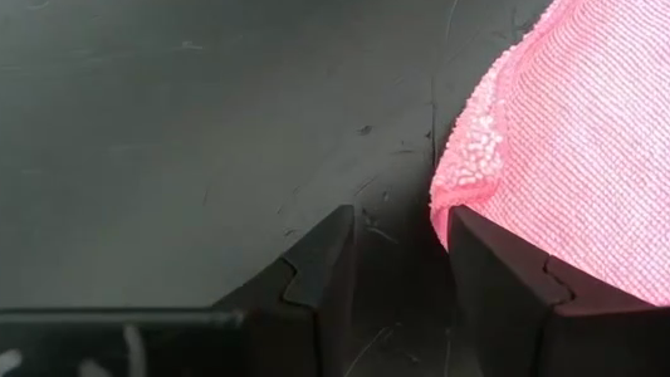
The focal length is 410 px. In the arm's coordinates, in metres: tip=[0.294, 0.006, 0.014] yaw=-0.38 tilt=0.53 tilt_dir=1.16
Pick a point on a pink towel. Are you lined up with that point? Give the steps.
Pink towel: at (605, 152)
Going straight down, the gripper lands at: (396, 226)
Offset right in the picture ~ 0.069 m
Offset up in the picture ~ 0.023 m
Picture right, in the arm's axes = (cos(yaw), sin(yaw)) = (cos(-0.38), sin(-0.38)) = (0.929, -0.371)
Picture up, in the arm's axes = (-sin(yaw), cos(yaw)) = (0.371, 0.929)
Move = offset right * picture right + offset up * picture up = 0.069 * (0.929, -0.371) + 0.023 * (0.371, 0.929) = (0.073, -0.004) m
Target = tip + move = (0.294, 0.006) + (0.073, -0.004) = (0.367, 0.002) m
Distance to move = sqrt(0.073**2 + (-0.004)**2) = 0.073 m
Lined up (within 0.02 m)? 0.073 >= 0.02, so no
